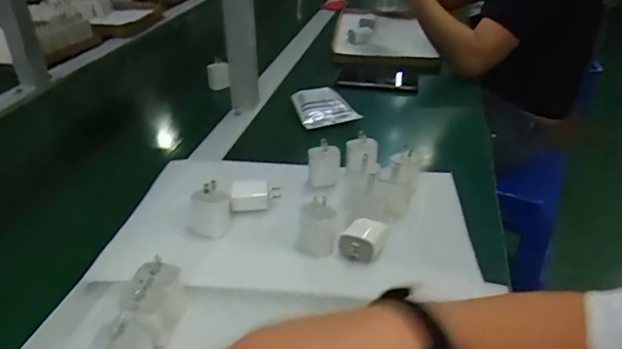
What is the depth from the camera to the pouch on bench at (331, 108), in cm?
86.2
